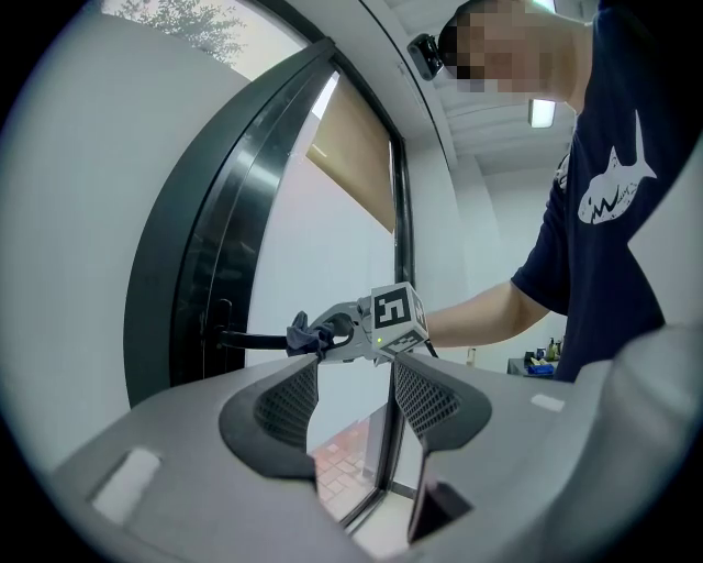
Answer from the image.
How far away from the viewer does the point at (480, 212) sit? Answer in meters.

1.272 meters

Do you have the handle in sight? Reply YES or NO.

YES

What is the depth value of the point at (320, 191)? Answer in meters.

0.443 meters

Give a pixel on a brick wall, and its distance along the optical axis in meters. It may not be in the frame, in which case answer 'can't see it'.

can't see it

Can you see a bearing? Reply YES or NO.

NO

